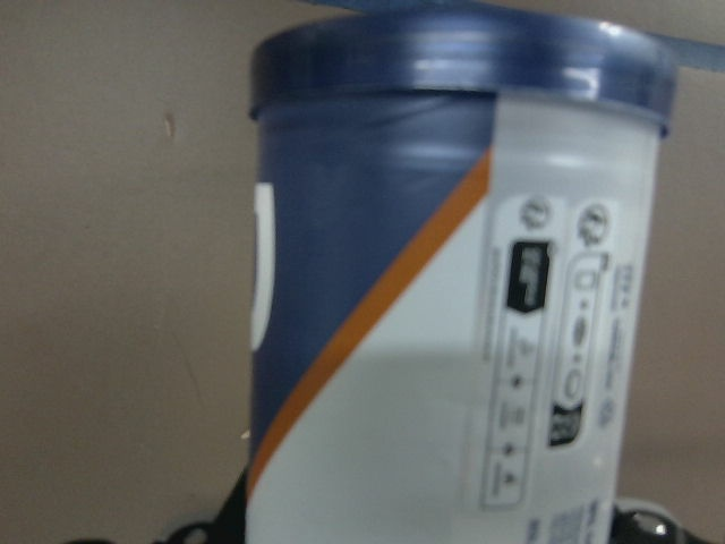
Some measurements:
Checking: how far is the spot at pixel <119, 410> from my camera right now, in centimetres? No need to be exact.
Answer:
17 centimetres, roughly.
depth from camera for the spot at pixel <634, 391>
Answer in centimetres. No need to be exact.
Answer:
Its depth is about 20 centimetres.
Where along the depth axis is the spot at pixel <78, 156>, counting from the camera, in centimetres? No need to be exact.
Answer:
Close to 16 centimetres.
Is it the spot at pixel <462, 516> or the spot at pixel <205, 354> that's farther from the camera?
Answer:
The spot at pixel <205, 354> is further away.
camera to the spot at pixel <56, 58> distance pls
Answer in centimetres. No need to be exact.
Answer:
Maybe 16 centimetres.
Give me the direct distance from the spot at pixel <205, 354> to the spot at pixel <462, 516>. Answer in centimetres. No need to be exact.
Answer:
About 12 centimetres, straight-line.
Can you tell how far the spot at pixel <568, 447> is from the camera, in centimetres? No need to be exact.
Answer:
Around 9 centimetres.
